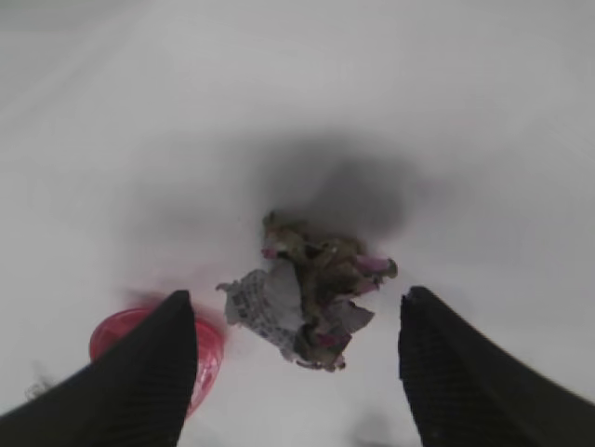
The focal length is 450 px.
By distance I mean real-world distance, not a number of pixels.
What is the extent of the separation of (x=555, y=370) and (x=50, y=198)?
0.174 m

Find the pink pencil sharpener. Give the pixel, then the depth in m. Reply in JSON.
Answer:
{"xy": [209, 354], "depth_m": 0.154}

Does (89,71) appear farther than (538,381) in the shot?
Yes

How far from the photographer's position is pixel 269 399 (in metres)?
0.173

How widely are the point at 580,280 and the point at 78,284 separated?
0.165 metres

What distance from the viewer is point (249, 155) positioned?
0.136 metres

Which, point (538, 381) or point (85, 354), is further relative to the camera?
point (85, 354)

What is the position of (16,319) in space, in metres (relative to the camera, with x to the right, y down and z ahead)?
(-0.111, 0.044, 0.179)

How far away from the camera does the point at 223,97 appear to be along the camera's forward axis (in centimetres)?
13.1

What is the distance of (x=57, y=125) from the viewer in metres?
0.144

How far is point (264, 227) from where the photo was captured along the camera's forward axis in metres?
0.144

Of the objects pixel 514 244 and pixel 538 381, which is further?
pixel 514 244

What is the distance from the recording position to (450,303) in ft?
0.470

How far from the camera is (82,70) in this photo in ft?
0.444

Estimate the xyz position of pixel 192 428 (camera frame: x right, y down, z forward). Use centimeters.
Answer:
(-4.3, 9.0, 18.6)

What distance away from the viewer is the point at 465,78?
0.386 ft

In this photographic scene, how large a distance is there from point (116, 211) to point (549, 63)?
134 mm

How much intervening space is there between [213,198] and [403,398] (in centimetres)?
9.6
